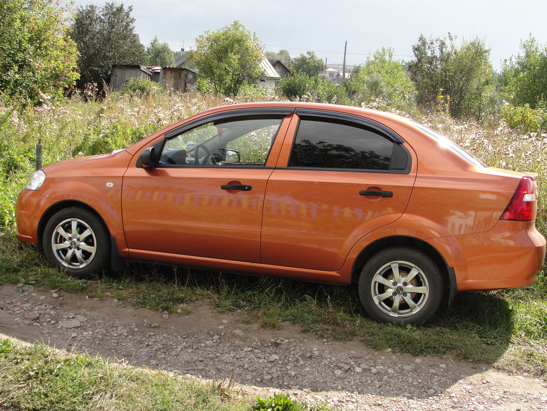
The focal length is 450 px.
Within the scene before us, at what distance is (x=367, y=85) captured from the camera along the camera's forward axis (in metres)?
33.5

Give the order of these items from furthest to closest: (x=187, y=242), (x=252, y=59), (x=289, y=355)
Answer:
1. (x=252, y=59)
2. (x=187, y=242)
3. (x=289, y=355)

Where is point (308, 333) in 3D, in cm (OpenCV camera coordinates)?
(29, 106, 367)

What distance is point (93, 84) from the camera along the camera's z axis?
1443 cm

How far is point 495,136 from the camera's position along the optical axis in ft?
26.9

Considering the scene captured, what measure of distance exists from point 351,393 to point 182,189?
7.18 feet

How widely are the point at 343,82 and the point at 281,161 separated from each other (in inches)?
2746

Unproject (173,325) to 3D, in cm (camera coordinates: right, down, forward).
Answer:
(-84, 100, 372)

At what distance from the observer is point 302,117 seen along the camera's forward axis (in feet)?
12.7

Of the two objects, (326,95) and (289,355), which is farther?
(326,95)

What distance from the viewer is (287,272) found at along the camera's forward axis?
3832mm

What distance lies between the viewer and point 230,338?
3.56m

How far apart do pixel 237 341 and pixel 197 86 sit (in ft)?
81.5

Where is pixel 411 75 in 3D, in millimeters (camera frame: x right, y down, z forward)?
(7664, -7221, 24719)

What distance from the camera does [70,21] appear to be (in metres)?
16.8

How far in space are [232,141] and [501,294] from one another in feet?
9.98

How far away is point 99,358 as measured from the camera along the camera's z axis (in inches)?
115

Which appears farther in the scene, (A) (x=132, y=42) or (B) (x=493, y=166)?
(A) (x=132, y=42)

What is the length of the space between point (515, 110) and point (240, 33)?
21211 mm

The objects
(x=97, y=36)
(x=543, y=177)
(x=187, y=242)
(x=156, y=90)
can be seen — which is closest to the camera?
(x=187, y=242)

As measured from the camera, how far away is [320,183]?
3.62 metres

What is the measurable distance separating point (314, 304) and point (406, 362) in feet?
3.18

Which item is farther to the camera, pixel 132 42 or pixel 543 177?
pixel 132 42
